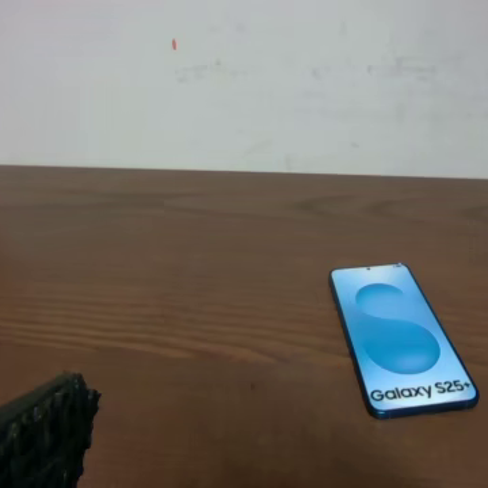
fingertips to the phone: 9.1 inches
